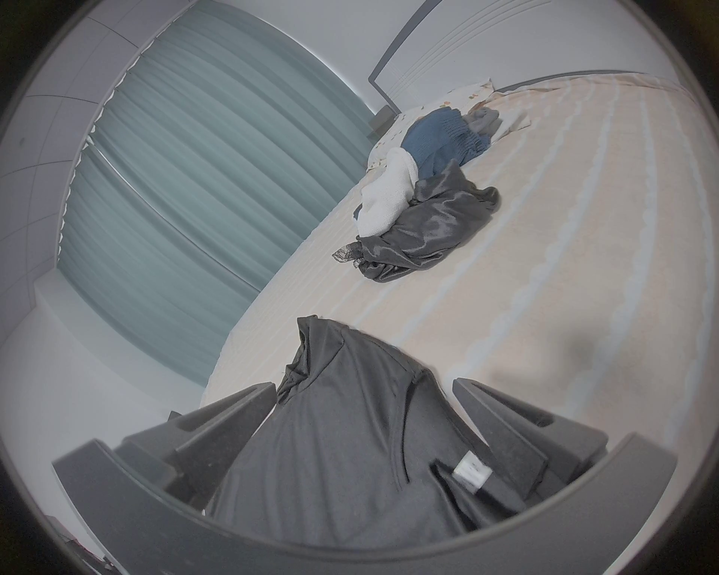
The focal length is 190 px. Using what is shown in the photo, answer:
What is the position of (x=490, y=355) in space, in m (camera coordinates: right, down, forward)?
(0.103, 0.053, 0.131)

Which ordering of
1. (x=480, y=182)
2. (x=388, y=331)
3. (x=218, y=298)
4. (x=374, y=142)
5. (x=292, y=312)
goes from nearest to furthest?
(x=388, y=331), (x=480, y=182), (x=292, y=312), (x=374, y=142), (x=218, y=298)

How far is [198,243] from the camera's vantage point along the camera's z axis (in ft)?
4.18

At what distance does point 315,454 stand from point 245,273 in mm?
1625

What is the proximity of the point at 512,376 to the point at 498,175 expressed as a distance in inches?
11.57

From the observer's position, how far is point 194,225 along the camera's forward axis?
1211mm

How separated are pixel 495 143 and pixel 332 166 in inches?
51.61

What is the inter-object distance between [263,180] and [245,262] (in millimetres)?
666

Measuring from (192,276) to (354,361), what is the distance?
184.6cm

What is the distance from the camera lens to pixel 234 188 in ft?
3.94

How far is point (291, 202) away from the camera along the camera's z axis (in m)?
1.36

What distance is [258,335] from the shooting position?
2.072ft

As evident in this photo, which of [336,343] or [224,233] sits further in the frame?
[224,233]

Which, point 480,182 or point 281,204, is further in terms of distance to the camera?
point 281,204

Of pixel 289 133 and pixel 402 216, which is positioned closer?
pixel 402 216

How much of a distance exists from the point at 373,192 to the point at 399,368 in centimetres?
26.4

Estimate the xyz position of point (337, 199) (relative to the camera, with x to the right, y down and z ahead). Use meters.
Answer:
(-0.170, -0.697, 1.447)

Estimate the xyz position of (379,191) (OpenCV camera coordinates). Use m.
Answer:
(0.034, -0.155, 0.293)

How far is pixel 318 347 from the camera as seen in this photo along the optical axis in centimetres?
28.9

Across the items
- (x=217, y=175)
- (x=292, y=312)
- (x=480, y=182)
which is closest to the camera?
(x=480, y=182)

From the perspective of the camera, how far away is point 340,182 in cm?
140.5

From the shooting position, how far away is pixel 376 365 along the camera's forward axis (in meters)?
0.20

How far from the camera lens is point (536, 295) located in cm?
12.5
